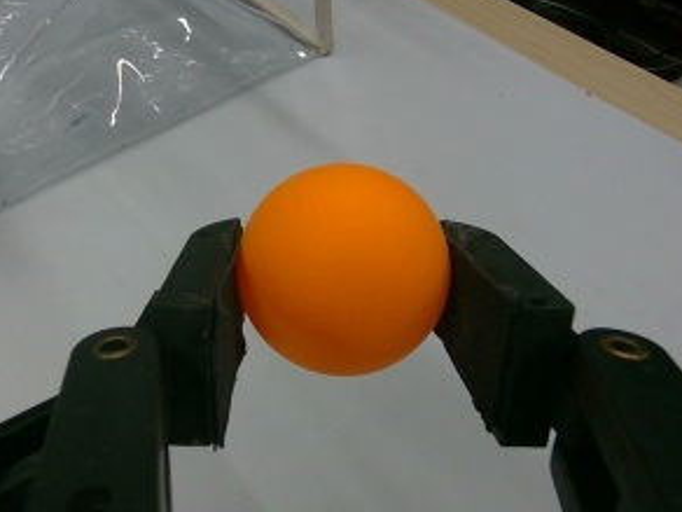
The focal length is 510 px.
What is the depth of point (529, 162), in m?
0.281
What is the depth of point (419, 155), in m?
0.280
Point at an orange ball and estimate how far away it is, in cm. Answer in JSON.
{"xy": [344, 258], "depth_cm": 7.6}
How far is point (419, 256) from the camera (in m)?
0.081
